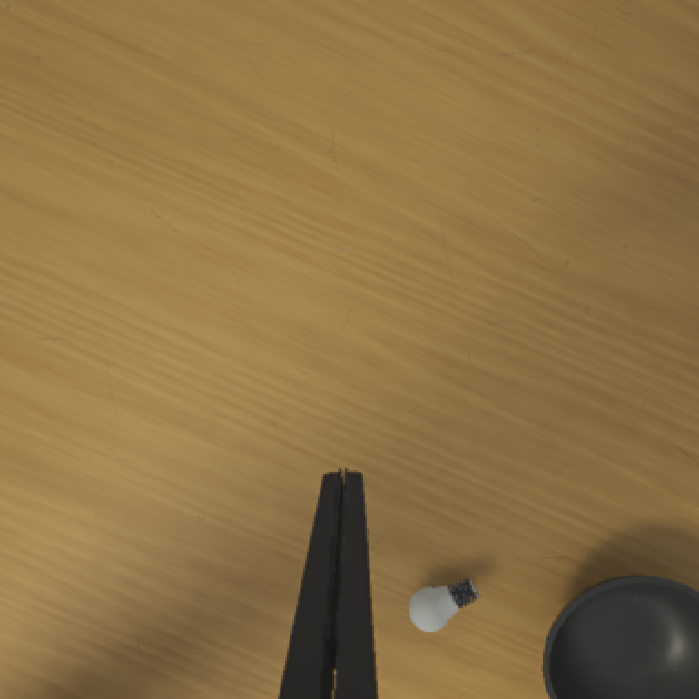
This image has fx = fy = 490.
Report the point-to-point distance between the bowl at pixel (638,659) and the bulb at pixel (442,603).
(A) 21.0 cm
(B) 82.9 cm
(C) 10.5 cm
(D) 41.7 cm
(C)
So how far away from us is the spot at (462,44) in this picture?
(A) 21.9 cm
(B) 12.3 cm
(A)
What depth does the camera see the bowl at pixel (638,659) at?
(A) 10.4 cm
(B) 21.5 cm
(B)
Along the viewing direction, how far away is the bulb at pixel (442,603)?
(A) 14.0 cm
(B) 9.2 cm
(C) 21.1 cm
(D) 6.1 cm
(C)
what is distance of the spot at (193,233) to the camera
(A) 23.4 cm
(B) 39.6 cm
(A)
